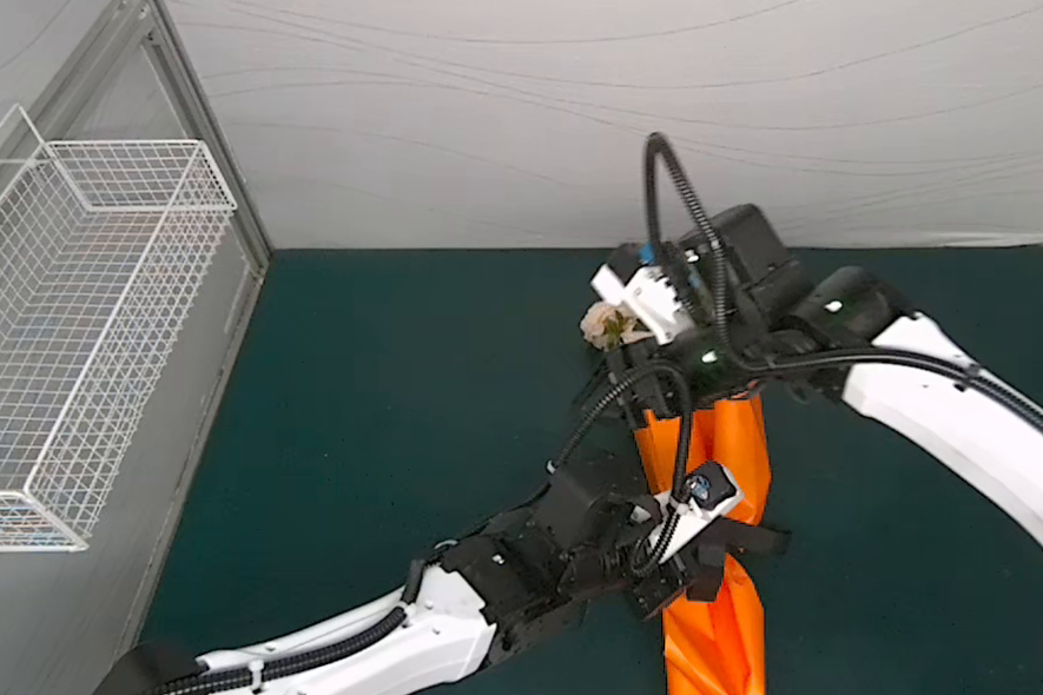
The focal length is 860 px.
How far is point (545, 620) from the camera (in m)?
0.606
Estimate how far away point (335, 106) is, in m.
1.073
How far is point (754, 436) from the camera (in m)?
0.936
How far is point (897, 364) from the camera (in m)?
0.540
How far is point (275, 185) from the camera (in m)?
1.177
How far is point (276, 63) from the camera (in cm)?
102.4
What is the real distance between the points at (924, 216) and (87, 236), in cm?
103.0
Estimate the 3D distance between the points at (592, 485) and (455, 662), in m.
0.148
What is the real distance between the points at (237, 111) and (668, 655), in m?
0.831
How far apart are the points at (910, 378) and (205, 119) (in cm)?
93.2
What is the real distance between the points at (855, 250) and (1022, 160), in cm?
25.0
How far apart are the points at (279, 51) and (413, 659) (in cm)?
77.0
